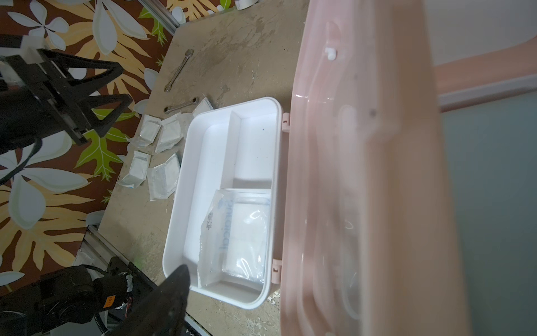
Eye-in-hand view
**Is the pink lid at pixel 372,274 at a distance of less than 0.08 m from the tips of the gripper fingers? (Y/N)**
Y.

